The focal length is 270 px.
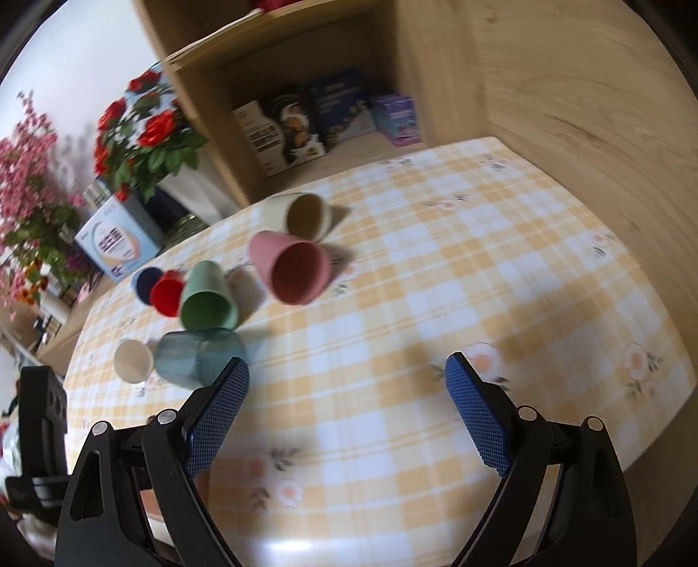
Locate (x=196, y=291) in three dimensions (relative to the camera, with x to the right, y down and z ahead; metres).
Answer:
(-0.161, 0.001, 0.262)

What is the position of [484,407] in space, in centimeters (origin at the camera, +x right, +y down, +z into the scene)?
(4.7, 3.9, 7.6)

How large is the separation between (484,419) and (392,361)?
0.150 m

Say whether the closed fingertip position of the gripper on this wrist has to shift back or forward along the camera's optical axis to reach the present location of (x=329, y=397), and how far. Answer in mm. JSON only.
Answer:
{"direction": "forward", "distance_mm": 91}

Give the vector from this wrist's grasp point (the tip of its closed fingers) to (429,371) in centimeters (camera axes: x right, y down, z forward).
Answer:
(6.8, 3.0, 7.7)

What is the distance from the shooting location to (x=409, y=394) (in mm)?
200

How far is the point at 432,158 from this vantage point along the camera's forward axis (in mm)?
434

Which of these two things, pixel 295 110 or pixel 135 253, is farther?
pixel 135 253

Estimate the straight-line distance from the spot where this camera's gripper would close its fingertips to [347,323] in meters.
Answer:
0.135

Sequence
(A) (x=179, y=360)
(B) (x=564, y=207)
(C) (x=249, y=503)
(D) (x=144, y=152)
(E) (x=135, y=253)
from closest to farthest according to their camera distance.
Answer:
(C) (x=249, y=503) < (A) (x=179, y=360) < (B) (x=564, y=207) < (D) (x=144, y=152) < (E) (x=135, y=253)

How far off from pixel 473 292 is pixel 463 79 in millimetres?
429

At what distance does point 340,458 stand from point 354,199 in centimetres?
35.8

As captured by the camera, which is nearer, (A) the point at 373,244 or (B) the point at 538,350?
(B) the point at 538,350

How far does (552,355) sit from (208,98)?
0.682 m

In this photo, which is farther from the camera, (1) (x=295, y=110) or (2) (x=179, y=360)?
(1) (x=295, y=110)

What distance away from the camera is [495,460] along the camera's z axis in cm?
6.2

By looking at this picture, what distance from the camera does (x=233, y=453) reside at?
20.4cm

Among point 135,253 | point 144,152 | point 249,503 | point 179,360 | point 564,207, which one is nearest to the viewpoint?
point 249,503

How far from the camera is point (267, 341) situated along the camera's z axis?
281 mm

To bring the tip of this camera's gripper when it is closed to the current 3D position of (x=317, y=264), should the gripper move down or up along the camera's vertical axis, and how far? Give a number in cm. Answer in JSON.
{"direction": "up", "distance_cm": 6.6}

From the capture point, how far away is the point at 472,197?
332 mm

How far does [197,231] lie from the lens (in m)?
0.628

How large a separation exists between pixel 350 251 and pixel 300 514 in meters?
0.288

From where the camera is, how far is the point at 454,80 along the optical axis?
0.361m

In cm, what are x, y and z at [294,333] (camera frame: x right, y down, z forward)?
(-5.2, 4.5, 27.7)

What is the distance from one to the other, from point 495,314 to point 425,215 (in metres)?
0.170

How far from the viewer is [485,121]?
41.9 centimetres
